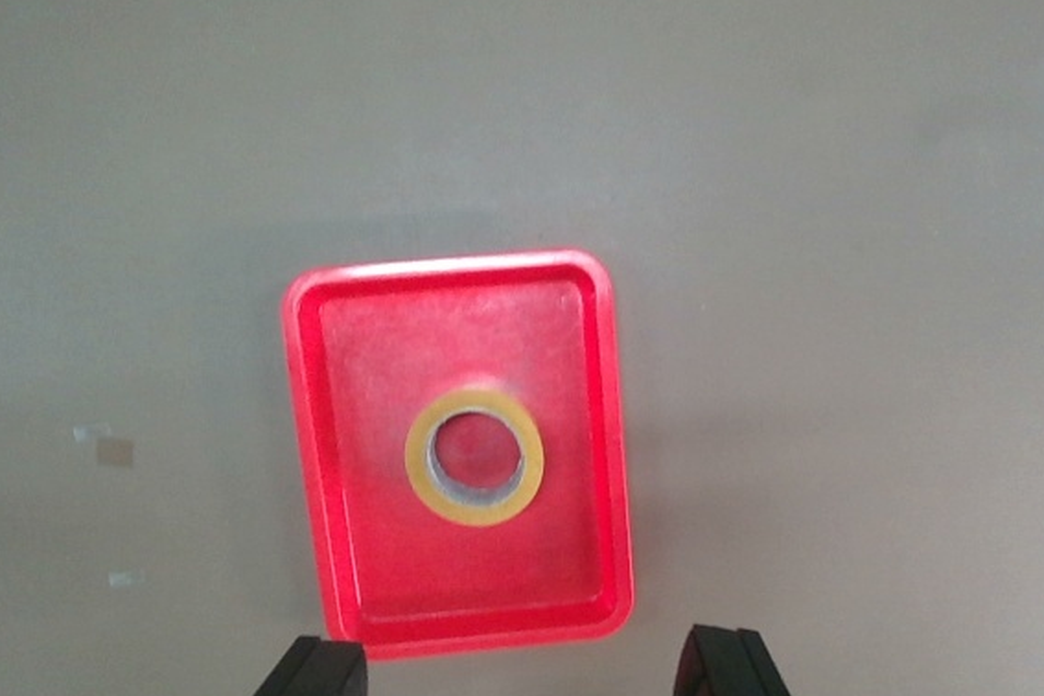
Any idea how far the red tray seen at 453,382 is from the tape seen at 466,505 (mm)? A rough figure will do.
about 105 millimeters
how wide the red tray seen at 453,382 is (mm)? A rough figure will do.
about 264 millimeters
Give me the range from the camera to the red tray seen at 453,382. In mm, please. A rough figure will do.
about 606 millimeters
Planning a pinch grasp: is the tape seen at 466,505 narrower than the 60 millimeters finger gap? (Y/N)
N
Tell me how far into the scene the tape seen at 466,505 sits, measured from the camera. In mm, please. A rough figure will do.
about 590 millimeters
